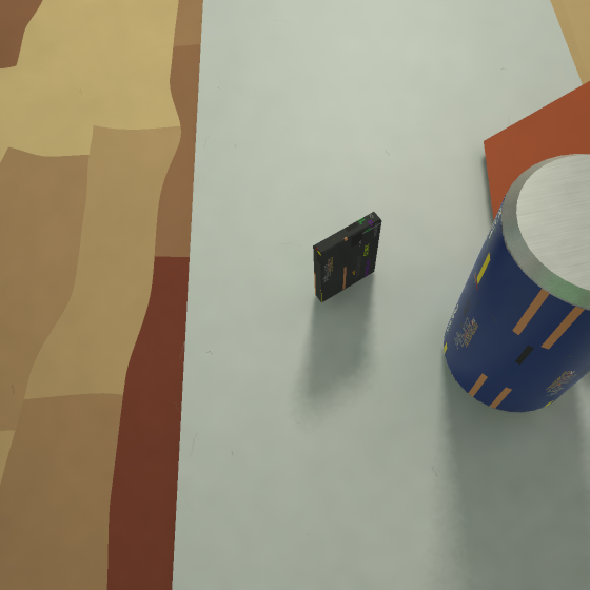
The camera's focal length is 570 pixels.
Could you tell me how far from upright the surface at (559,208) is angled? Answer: approx. 90 deg
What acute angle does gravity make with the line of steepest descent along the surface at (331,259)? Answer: approx. 0 deg
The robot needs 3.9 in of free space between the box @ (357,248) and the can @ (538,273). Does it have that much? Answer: nope
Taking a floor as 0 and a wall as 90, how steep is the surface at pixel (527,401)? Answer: approx. 90 deg
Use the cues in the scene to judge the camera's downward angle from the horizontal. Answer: approx. 62 deg
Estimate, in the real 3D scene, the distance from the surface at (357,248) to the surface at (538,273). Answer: approx. 4.5 in
